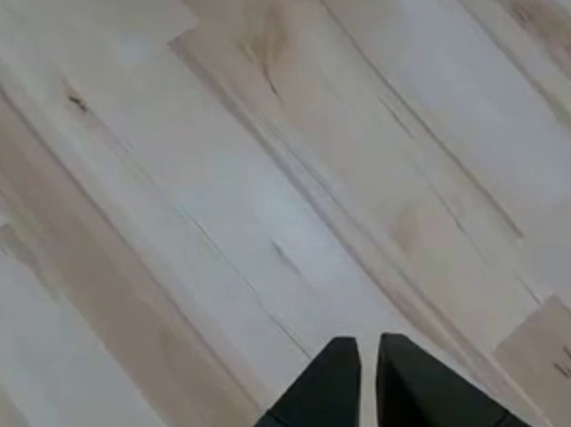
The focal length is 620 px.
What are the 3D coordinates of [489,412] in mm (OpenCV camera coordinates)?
(25, 24, 72)

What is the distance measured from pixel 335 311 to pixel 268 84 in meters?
0.12

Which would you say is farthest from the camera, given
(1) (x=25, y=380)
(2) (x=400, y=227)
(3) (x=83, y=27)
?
(3) (x=83, y=27)

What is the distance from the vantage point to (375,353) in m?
0.09

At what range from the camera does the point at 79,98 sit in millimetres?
305

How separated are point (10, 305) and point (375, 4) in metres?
0.23

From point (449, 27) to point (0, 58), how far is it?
0.22 metres

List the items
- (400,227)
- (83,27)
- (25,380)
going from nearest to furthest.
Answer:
(25,380), (400,227), (83,27)

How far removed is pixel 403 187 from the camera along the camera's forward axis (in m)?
0.30

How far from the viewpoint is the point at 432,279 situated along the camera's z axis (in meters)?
0.29

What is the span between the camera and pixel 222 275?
283 mm

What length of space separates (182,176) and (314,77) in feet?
0.27

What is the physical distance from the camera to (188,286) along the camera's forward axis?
281 mm

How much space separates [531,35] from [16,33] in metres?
0.26

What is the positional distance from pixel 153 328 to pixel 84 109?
0.11 m

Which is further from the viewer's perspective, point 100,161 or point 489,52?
point 489,52

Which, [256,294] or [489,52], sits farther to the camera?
[489,52]

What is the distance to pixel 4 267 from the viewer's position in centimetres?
28.0

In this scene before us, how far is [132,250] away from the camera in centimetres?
28.5

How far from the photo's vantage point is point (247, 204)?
29.4cm

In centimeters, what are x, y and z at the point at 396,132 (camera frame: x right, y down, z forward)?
(5.5, -3.9, 30.8)

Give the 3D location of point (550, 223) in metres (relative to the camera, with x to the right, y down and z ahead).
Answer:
(0.130, 0.005, 0.298)
